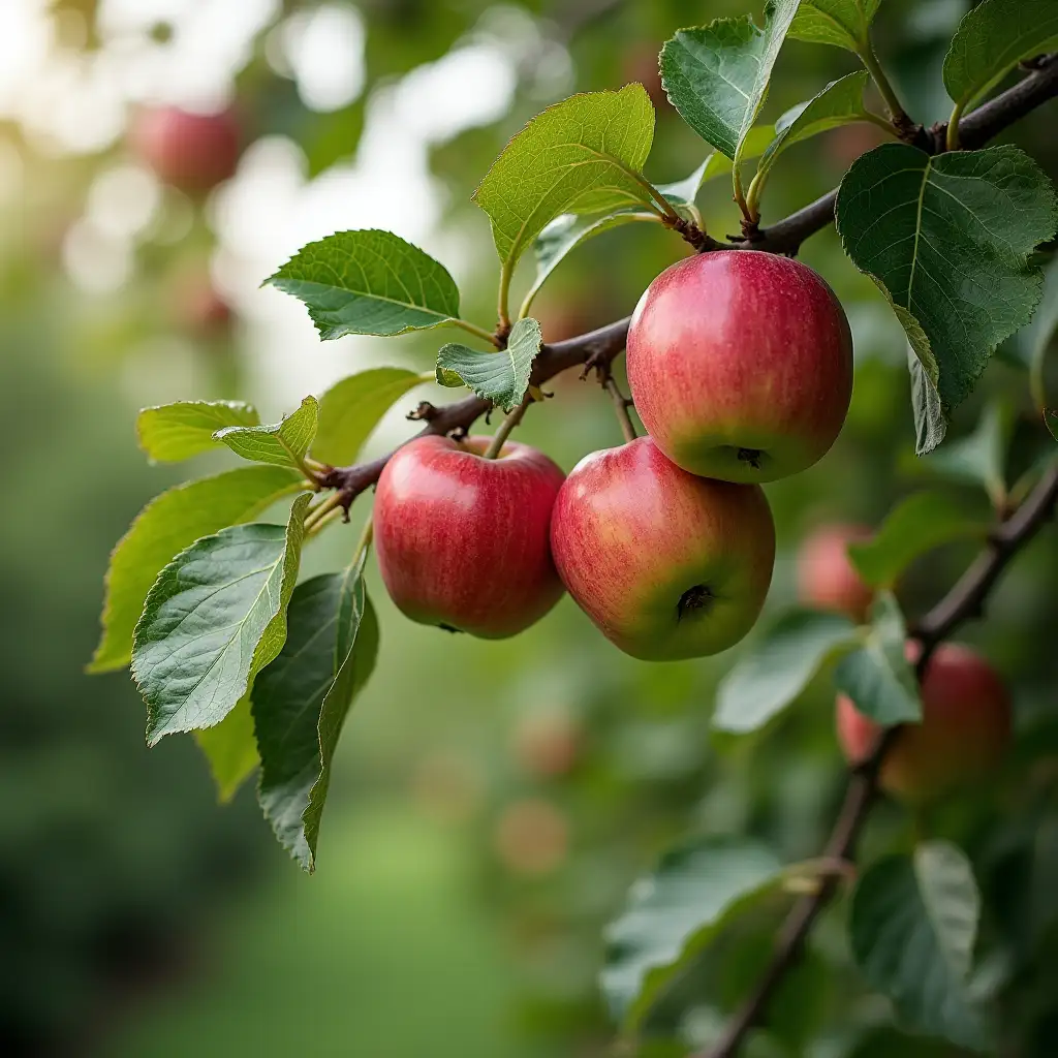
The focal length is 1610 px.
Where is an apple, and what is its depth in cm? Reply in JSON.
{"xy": [740, 364], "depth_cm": 46.3}
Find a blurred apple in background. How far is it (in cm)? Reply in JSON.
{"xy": [940, 732], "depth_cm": 71.6}
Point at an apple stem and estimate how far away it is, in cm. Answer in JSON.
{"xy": [620, 407], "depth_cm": 53.4}
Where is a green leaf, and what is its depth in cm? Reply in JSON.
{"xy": [310, 702], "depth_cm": 52.4}
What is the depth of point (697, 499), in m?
0.498
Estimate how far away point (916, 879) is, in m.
0.687
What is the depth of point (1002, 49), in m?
0.488
